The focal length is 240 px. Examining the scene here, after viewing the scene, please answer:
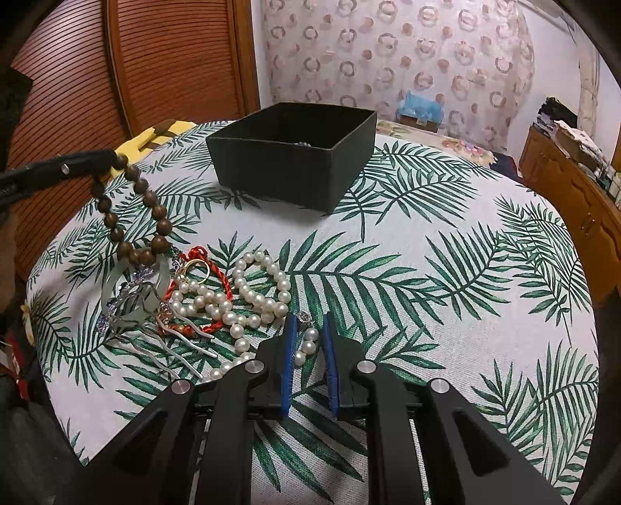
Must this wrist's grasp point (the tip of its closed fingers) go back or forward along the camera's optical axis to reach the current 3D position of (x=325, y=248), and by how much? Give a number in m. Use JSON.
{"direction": "forward", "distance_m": 0.038}

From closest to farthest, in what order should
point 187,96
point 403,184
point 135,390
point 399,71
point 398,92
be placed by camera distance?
1. point 135,390
2. point 403,184
3. point 187,96
4. point 399,71
5. point 398,92

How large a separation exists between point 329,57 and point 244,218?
6.905ft

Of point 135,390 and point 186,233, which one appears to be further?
point 186,233

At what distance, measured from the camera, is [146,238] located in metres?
0.19

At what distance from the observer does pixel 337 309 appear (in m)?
0.14

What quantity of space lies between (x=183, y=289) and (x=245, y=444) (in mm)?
120

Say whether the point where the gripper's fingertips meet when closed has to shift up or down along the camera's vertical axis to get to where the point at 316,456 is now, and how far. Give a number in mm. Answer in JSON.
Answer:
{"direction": "down", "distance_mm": 54}

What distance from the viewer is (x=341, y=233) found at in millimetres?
176

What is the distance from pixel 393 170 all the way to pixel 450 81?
191.7cm

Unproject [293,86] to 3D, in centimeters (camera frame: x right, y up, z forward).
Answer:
(-14.9, 161.6, 177.6)

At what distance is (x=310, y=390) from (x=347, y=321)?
4.4 cm

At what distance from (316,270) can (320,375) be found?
0.07 meters

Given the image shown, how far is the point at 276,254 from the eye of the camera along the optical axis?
166 mm

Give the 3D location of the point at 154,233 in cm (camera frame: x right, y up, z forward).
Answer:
(-14.7, 2.7, 19.1)

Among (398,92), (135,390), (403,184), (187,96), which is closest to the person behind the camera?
(135,390)

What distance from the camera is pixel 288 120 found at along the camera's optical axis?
0.26 metres

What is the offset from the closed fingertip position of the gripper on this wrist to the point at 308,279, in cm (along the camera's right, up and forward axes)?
(-0.2, 2.6, 2.1)

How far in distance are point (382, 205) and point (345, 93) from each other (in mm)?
2049

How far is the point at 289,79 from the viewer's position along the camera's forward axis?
5.668 ft

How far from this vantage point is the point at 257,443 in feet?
0.29

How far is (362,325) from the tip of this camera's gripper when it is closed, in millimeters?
29

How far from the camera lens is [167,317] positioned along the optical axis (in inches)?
5.18

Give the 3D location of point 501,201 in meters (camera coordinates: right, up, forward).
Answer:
(0.221, 0.070, 0.202)

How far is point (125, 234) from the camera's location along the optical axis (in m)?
0.20

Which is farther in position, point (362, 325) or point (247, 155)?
point (247, 155)
